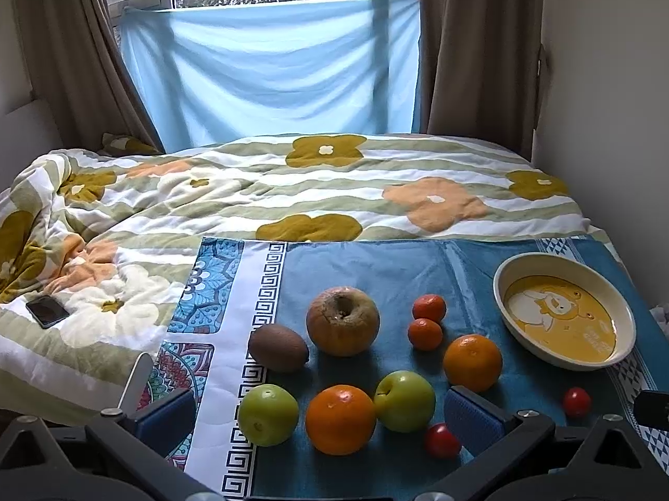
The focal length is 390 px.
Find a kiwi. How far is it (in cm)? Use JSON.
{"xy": [275, 347], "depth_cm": 38.2}
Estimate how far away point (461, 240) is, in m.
0.556
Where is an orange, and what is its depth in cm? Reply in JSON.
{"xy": [342, 413], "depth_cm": 30.3}
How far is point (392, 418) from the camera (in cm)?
31.7
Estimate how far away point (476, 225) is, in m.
0.942
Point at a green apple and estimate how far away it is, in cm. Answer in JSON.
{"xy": [405, 398], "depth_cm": 31.8}
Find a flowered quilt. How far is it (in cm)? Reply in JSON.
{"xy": [102, 234], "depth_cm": 100.9}
